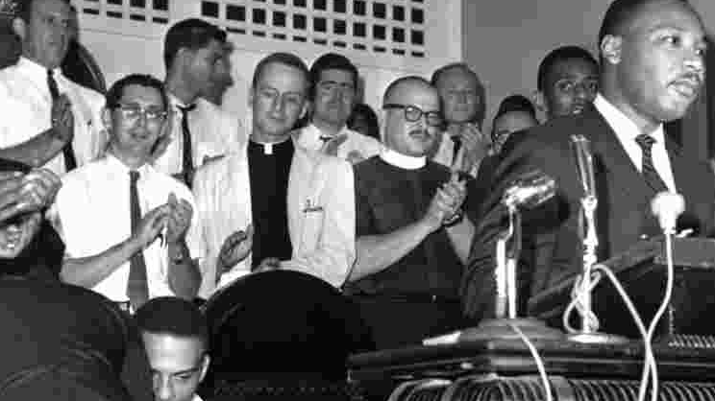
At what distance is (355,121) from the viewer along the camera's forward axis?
834 cm

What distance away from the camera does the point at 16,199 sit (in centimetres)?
304

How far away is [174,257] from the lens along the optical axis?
19.9 ft

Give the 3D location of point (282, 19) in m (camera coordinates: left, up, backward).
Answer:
(0.50, 1.19, -9.70)

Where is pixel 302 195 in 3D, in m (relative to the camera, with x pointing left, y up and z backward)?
(0.25, 0.02, -6.76)

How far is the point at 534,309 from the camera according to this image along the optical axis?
128 inches

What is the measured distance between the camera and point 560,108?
742 cm

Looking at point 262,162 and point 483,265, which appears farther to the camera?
point 262,162

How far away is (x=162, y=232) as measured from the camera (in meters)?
6.05

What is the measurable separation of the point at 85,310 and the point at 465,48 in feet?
24.7

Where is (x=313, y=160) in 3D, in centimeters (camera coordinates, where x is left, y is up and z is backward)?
(20, 19, -691)

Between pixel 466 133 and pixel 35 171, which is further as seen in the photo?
pixel 466 133

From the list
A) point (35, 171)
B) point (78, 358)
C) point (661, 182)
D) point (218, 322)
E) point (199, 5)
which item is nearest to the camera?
point (78, 358)

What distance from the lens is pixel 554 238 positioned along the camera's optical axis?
11.9 ft

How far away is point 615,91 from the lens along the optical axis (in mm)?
4103

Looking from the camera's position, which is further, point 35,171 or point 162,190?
point 162,190

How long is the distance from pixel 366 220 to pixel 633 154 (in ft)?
9.28

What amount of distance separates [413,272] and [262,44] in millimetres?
3415

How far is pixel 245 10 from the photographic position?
9.55m

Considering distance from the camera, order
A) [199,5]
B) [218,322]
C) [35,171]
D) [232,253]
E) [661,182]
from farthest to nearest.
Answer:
[199,5] → [232,253] → [218,322] → [661,182] → [35,171]

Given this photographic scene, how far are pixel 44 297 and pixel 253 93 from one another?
13.8 ft

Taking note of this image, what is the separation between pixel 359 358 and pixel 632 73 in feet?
4.58

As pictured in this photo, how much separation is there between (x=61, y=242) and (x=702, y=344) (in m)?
3.55
